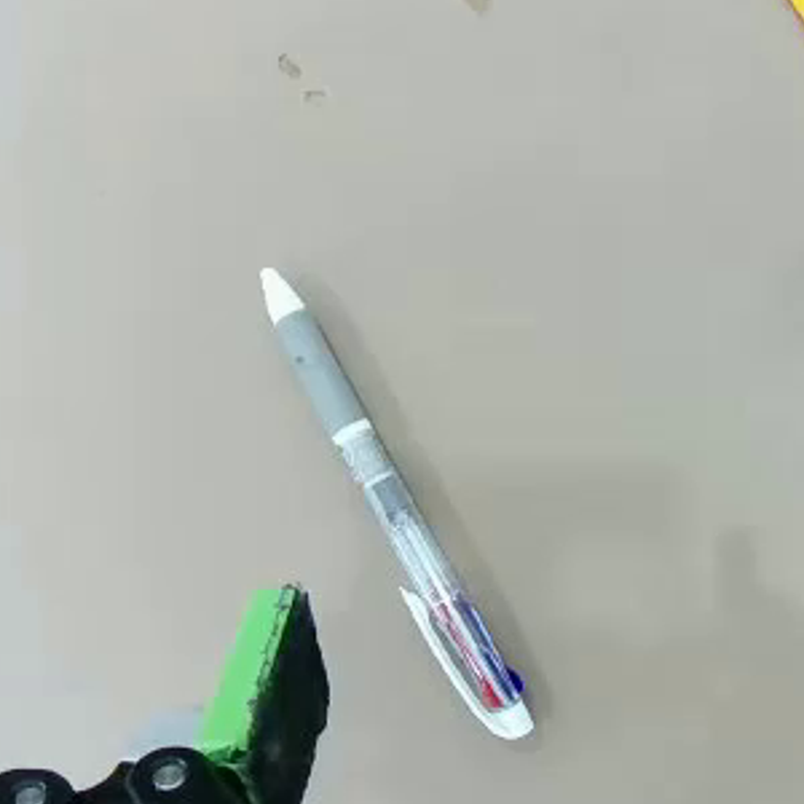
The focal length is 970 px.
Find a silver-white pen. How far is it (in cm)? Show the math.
Position in the image: (381, 486)
Edge pixels: (263, 292), (518, 739)
Size in pixels = √((518 - 263)² + (739 - 292)²) = 515 px
Real size ≈ 13.8 cm
Depth = focal length × real size / size in pixels = 970 × 13.8 / 515 = 26.0 cm
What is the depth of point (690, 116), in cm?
25.5
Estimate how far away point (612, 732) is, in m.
0.241
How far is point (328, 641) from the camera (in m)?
0.256
